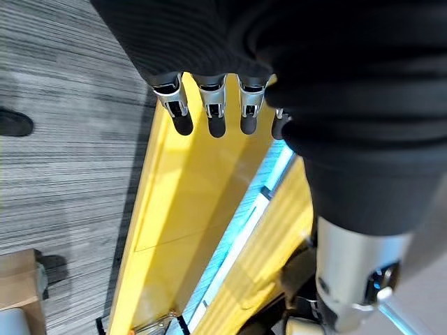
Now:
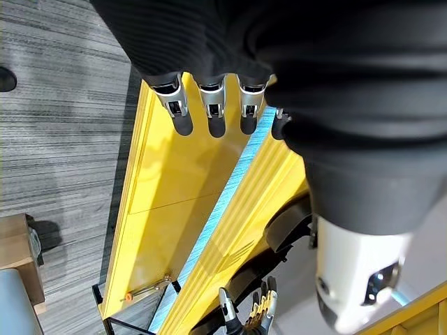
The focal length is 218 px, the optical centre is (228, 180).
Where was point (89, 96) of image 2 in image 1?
[102, 137]
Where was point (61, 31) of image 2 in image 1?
[78, 80]
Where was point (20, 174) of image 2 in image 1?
[32, 211]
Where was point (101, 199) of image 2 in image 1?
[109, 232]
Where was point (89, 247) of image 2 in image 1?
[94, 280]
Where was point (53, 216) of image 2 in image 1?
[61, 250]
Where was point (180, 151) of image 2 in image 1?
[188, 188]
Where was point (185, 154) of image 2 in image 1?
[193, 190]
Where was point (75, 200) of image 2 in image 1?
[83, 234]
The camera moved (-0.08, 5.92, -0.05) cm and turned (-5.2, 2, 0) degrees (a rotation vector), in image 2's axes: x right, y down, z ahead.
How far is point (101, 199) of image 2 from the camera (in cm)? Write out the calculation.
Match in image 1: (109, 232)
Lens distortion: small
Without the rotation = (109, 232) rotated by (5.2, -2, 0) degrees = (101, 212)
Shift in y = 212 - 199 = 13 px
Pixels from centre = 212 - 180 = 32 px
Depth = (focal length · move down - pixels from centre · move ahead) / shift = (218 · 5.92 - 32 · (-0.05)) / 13 = (1290.56 - (-1.6)) / 13 = 1292.16 / 13 = 99.4 cm
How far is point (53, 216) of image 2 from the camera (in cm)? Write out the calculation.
Match in image 1: (61, 250)
Lens distortion: small
Without the rotation = (61, 250) rotated by (5.2, -2, 0) degrees = (53, 230)
Shift in y = 230 - 216 = 14 px
Pixels from centre = 230 - 180 = 50 px
Depth = (focal length · move down - pixels from centre · move ahead) / shift = (218 · 5.92 - 50 · (-0.05)) / 14 = (1290.56 - (-2.5)) / 14 = 1293.06 / 14 = 92.4 cm
